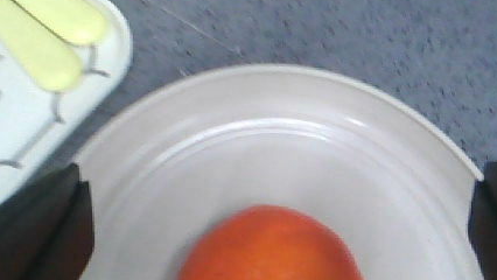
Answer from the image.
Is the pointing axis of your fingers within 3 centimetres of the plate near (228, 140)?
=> Nope
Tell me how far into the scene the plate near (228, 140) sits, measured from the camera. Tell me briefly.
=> Depth: 24.6 centimetres.
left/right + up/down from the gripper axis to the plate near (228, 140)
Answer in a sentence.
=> You'd move 2.0 centimetres left and 4.2 centimetres down.
